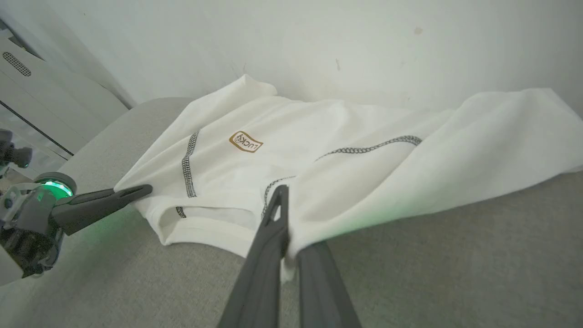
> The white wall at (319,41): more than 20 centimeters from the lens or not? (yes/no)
Yes
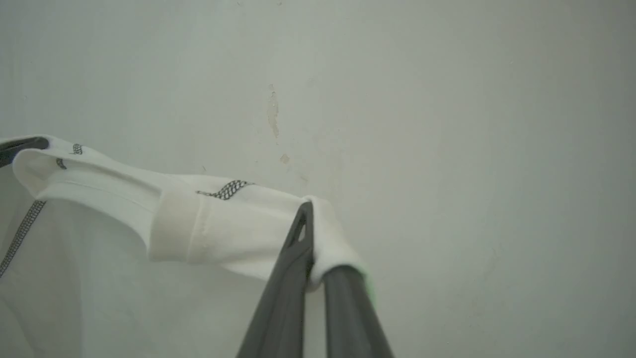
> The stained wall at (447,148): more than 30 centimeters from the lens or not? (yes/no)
Yes
